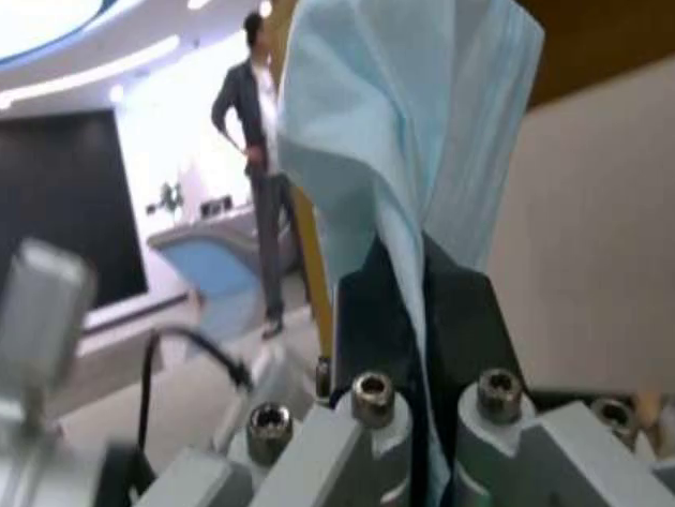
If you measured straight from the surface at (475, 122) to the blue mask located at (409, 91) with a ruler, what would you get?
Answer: 21 mm.
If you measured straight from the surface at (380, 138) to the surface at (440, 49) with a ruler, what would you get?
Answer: 25 mm.
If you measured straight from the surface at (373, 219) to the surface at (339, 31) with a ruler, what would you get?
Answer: 37 mm.
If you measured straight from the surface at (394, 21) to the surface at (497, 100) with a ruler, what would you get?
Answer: 34 mm.
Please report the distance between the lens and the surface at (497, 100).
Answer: 143 mm.
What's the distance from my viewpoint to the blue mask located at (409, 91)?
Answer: 134 mm.
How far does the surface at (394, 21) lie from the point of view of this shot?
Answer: 132 mm.
